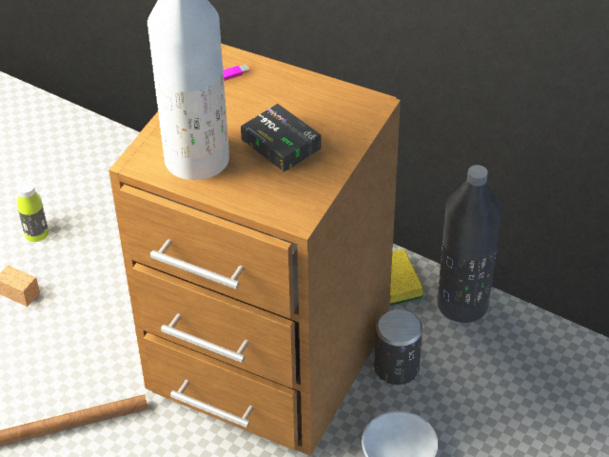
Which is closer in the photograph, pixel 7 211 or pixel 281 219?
pixel 281 219

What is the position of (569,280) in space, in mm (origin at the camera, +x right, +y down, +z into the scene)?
(525, 103, 2624)

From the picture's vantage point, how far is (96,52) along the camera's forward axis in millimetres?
3001

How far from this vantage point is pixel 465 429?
208.3 cm

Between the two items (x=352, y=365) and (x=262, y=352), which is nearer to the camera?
(x=262, y=352)

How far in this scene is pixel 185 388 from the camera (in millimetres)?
2036

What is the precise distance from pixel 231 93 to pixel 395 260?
21.25 inches

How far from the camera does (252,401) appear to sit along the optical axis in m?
1.999

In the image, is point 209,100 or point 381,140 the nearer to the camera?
point 209,100

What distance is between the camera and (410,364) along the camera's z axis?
2.107 m

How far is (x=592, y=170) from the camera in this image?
94.64 inches

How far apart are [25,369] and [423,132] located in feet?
2.966

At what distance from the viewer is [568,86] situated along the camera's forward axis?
2.307 m

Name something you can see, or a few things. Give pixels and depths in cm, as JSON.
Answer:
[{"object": "box", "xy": [18, 286], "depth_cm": 224.6}, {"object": "USB stick", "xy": [235, 71], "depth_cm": 191.6}]

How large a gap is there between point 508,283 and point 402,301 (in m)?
0.534

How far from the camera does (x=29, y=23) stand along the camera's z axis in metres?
3.071

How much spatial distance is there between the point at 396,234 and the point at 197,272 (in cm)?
111.0

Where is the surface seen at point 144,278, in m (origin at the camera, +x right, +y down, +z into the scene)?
(-0.231, 0.072, 1.907)
